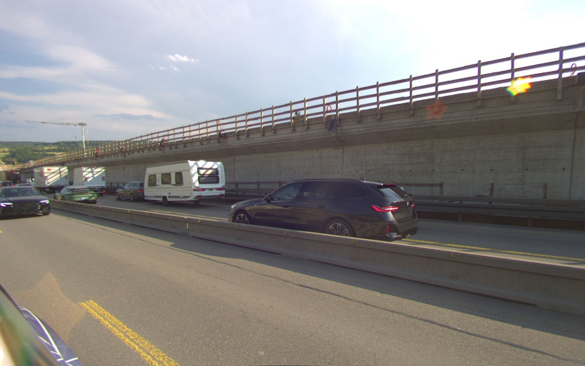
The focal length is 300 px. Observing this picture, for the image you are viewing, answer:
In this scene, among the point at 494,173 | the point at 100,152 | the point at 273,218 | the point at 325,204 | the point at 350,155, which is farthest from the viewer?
the point at 100,152

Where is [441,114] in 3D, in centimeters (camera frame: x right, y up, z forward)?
(675, 290, 1340)

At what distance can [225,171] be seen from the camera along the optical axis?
1765 cm

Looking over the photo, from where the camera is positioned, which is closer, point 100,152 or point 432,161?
point 432,161

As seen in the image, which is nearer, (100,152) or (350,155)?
(350,155)

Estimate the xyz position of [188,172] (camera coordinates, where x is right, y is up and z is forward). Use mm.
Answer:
(-5357, 515, 16434)

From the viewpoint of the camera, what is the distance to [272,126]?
1986 cm

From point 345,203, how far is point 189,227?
4577mm

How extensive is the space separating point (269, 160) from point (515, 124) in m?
14.3

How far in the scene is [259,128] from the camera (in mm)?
21031

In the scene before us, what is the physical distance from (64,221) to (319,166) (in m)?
13.2

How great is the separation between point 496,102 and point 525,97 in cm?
91

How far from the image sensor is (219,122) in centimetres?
2402

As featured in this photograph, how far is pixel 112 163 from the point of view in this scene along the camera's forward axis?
130 feet

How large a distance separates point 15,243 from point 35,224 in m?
5.06

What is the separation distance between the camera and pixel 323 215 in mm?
6369

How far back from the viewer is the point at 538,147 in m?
12.1

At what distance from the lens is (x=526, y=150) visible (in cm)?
1232

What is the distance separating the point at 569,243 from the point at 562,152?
21.7 ft

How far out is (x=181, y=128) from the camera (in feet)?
90.6

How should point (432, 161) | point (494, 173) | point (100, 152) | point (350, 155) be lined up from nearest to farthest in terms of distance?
point (494, 173)
point (432, 161)
point (350, 155)
point (100, 152)

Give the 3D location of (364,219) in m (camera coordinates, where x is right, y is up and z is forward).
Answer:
(1.53, -0.73, 6.09)

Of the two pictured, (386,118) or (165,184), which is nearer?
(386,118)
